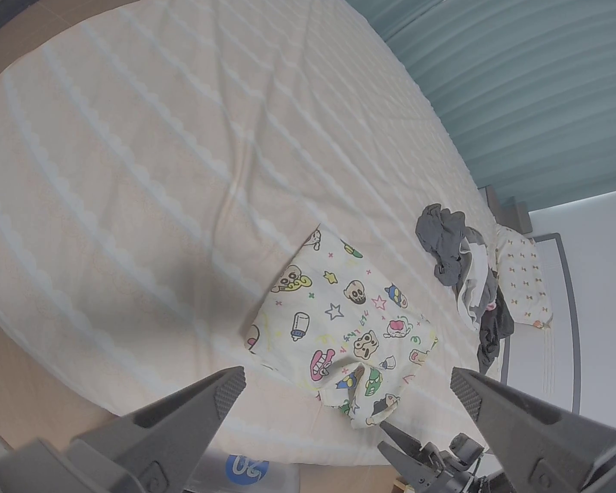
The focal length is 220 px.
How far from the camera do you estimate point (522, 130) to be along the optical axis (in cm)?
92.4

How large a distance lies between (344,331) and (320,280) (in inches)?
3.22

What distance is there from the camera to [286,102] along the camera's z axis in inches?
14.88

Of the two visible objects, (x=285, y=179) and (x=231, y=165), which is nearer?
(x=231, y=165)

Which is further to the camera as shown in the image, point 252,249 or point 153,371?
point 252,249

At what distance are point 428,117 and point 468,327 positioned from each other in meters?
0.92

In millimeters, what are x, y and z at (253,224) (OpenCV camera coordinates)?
(-72, -29, 296)

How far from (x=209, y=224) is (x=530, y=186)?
2.11m

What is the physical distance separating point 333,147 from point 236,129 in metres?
0.19

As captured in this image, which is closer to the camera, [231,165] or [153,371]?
[153,371]

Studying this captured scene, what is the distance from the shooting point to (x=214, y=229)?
0.27 m

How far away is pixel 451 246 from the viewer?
0.52 metres

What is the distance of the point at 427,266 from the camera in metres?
0.53

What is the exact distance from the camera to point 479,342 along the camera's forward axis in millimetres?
666

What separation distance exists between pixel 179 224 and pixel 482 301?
0.89 metres

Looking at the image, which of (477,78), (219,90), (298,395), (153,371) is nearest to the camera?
(153,371)

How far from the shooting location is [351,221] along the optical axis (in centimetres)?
40.2

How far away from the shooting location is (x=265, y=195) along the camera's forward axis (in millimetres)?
316

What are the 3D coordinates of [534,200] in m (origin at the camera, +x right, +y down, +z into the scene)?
(1.831, -0.425, 1.247)

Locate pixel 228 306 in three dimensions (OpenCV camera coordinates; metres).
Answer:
(-0.094, 0.068, 0.252)

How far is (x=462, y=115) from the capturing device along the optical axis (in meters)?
1.09

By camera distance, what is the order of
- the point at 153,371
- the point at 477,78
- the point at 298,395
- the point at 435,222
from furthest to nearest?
the point at 477,78
the point at 435,222
the point at 298,395
the point at 153,371

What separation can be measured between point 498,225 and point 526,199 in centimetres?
59.2
